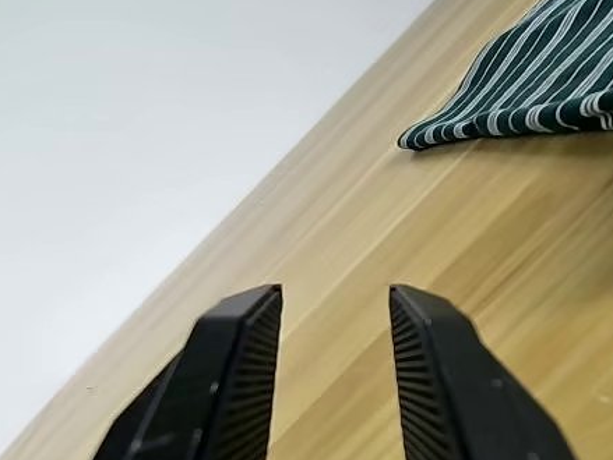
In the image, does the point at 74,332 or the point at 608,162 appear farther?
the point at 74,332

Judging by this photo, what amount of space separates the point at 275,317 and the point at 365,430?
0.365 feet

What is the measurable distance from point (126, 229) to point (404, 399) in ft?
2.08

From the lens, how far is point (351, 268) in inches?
11.11

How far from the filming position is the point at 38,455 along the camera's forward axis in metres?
0.52

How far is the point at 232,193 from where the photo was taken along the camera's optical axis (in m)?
0.67

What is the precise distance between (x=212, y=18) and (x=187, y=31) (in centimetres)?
4.0

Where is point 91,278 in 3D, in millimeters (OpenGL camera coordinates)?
(-319, -72, -643)

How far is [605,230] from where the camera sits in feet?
0.52

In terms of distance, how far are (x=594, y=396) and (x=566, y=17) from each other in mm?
272

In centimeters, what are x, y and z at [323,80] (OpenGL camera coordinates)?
(2.7, 23.7, -67.5)

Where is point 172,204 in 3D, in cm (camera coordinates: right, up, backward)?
(-20.3, 3.9, -65.4)

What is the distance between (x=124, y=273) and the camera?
65.4cm

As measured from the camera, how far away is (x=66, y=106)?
586 mm

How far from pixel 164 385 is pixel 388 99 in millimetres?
500

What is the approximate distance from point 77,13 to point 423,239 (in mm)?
557

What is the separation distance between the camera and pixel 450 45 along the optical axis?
48.5cm

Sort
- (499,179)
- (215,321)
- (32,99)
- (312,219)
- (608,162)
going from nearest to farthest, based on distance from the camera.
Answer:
(215,321) < (608,162) < (499,179) < (312,219) < (32,99)

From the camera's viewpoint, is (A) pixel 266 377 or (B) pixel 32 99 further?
(B) pixel 32 99

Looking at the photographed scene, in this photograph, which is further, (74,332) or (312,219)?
(74,332)

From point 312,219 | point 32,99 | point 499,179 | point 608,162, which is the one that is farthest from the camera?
point 32,99

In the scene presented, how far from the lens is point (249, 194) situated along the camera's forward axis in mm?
678

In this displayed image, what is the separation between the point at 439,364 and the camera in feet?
0.21
